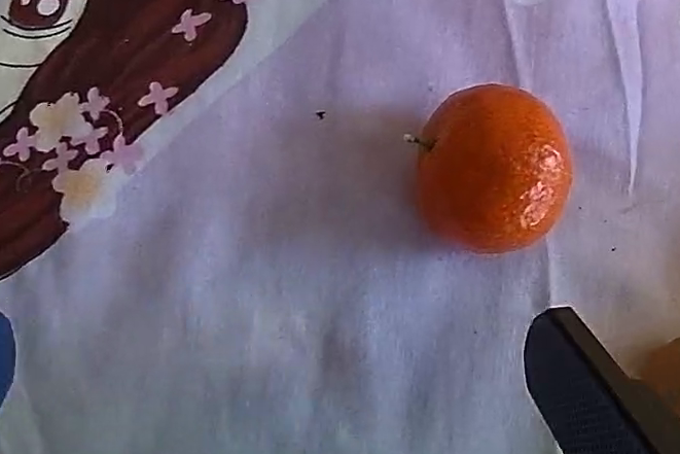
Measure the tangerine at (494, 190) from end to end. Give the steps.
Real span ≈ 3.9 cm
Endpoints: (493, 84), (495, 252)
Span in the image = sqrt((495 - 493)^2 + (252 - 84)^2) = 168 px
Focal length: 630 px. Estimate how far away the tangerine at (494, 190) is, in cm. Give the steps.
Depth = focal length * real span / span in the image = 630 * 3.9 / 168 = 14.6 cm
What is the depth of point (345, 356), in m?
0.147
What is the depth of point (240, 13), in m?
0.180
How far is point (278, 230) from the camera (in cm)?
15.9
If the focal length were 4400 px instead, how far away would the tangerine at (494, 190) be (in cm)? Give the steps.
Depth = focal length * real span / span in the image = 4400 * 3.9 / 168 = 102.1 cm
